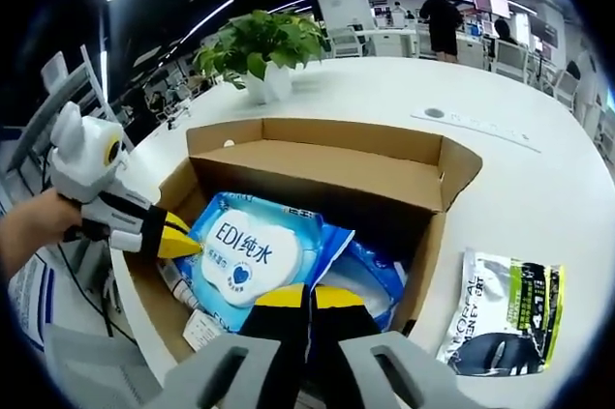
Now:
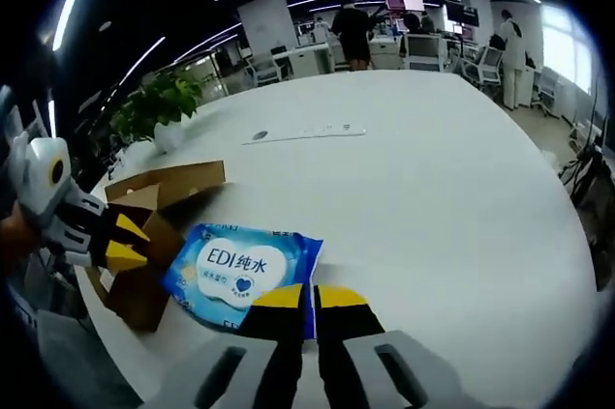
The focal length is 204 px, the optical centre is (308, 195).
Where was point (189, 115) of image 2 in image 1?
[303, 65]
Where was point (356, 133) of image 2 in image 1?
[537, 150]
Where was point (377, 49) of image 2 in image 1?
[463, 47]
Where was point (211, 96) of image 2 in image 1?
hidden
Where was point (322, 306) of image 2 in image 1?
on the gripper
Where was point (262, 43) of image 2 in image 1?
[338, 18]
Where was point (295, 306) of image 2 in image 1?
on the gripper
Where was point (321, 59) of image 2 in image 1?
[405, 44]
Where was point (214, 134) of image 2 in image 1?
[348, 94]
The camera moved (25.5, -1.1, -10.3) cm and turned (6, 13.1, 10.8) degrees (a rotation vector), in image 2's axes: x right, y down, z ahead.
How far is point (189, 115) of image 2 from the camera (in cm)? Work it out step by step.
Same point in image 1: (303, 65)
Lens distortion: too large to triangulate
Estimated depth ≈ 64.0 cm
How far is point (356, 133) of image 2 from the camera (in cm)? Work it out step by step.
Same point in image 1: (537, 150)
Lens distortion: too large to triangulate
Estimated depth ≈ 38.2 cm
